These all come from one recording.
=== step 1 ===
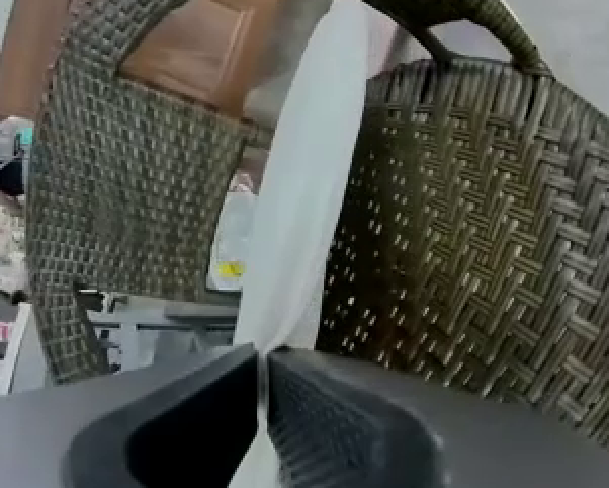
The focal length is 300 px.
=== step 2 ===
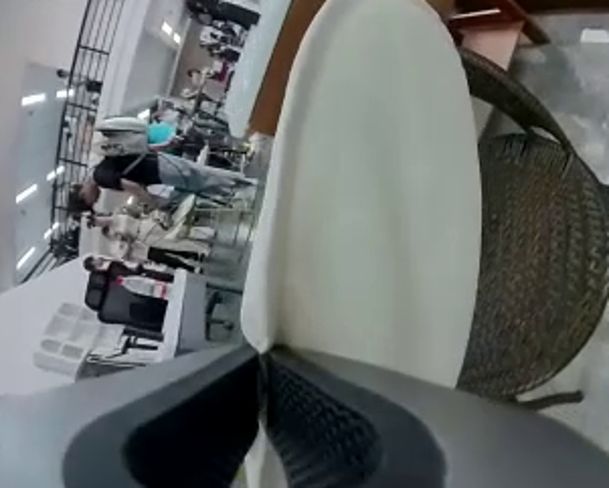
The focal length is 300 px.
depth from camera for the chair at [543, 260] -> The depth is 370 millimetres.
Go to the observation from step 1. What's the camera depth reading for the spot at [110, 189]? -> 328 millimetres, roughly.
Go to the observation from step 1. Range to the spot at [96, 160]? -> About 311 millimetres from the camera.
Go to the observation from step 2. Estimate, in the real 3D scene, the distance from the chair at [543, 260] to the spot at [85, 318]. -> Approximately 4988 millimetres.
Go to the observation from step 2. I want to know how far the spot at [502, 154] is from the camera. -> 447 millimetres or so.
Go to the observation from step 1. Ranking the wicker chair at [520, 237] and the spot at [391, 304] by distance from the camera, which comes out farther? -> The spot at [391, 304], I'd say.
